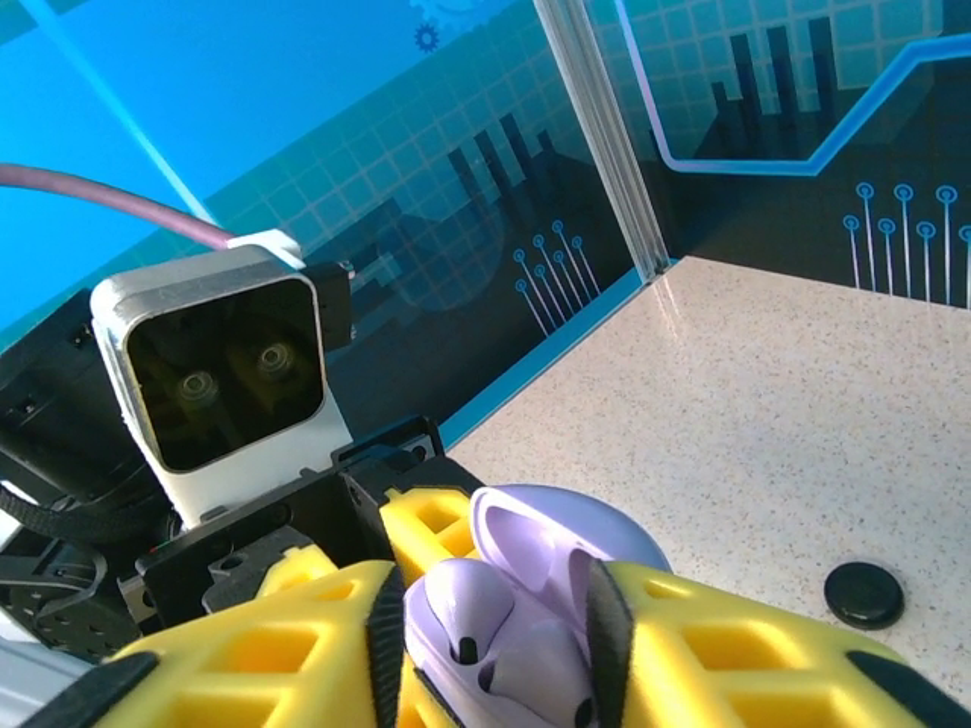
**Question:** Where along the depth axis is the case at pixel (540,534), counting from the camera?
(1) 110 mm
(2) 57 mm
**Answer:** 1

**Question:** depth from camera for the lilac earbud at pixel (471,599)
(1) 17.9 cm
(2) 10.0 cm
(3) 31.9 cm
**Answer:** 2

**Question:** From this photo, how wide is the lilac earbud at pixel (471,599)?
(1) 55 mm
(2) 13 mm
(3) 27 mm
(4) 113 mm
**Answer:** 2

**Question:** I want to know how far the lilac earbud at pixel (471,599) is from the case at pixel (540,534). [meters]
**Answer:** 0.018 m.

